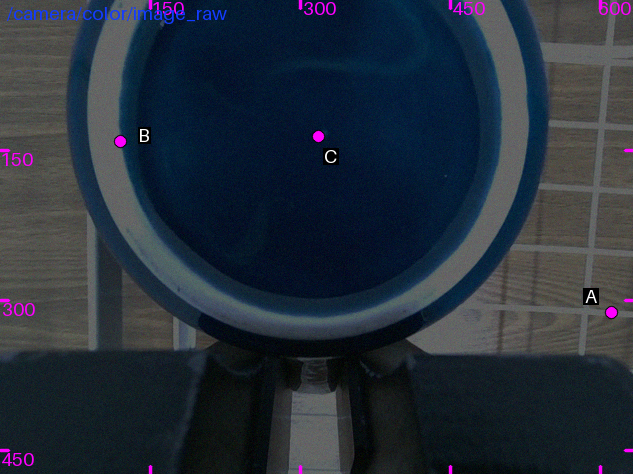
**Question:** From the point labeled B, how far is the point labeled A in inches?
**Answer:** ~7.8 inches

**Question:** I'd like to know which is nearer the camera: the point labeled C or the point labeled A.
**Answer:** the point labeled C

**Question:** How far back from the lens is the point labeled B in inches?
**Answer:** ~3.0 inches

